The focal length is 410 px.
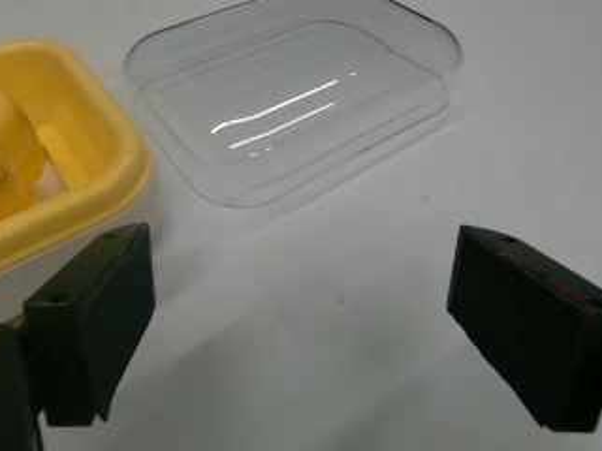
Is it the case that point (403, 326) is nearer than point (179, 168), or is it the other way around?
point (403, 326)

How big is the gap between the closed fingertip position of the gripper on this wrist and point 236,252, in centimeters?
2.7

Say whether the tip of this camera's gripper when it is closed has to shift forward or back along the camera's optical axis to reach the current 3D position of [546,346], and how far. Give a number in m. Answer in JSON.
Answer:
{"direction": "back", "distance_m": 0.041}

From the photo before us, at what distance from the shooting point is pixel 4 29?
0.211 metres

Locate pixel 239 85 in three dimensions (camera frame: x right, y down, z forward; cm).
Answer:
(-2.9, -6.6, 18.9)

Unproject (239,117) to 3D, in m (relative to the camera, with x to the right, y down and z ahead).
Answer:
(-0.027, -0.047, 0.175)

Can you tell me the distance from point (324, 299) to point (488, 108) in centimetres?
12.4

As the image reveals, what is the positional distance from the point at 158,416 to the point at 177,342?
2.0 centimetres

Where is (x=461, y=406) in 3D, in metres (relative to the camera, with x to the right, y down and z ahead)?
(0.041, 0.047, 0.109)

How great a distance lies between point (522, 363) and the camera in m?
0.079

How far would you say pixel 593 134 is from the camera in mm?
181

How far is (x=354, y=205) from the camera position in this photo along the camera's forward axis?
0.148 m

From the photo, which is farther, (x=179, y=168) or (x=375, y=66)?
(x=375, y=66)

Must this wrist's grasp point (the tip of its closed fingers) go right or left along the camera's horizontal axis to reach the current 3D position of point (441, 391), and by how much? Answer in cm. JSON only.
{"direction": "right", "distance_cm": 3.8}

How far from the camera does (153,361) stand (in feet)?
0.357

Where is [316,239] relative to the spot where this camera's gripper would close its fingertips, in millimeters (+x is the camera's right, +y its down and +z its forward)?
(7, -3, 24)

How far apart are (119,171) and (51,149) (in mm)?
62

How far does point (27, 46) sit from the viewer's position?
0.451 ft

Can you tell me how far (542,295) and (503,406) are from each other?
51 mm

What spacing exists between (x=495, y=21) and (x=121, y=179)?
0.230 m

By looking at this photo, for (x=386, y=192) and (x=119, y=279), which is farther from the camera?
(x=386, y=192)

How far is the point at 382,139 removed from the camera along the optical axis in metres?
0.171

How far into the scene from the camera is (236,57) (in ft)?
0.669

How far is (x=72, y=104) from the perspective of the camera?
5.50 inches

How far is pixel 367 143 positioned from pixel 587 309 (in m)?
0.114

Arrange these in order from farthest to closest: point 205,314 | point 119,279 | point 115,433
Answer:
point 205,314, point 115,433, point 119,279

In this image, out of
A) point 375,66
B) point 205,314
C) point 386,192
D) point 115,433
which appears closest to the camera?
point 115,433
